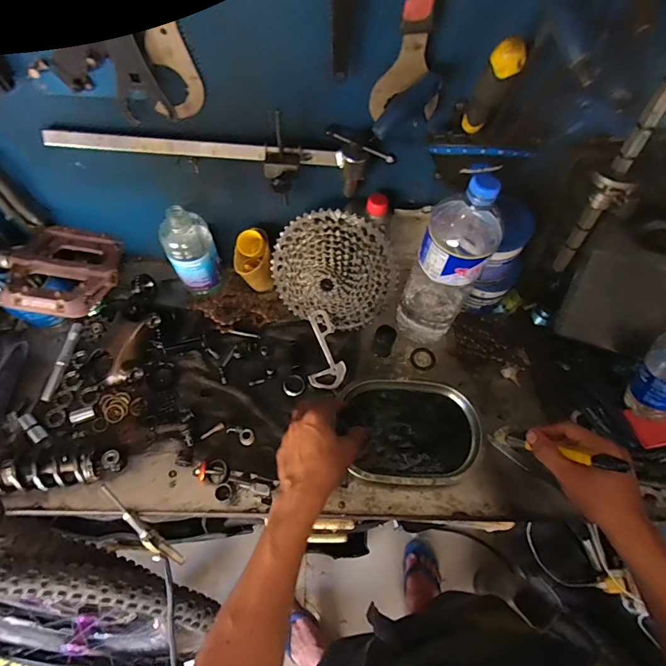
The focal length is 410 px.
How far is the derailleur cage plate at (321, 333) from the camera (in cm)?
65.7
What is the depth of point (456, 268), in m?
0.53
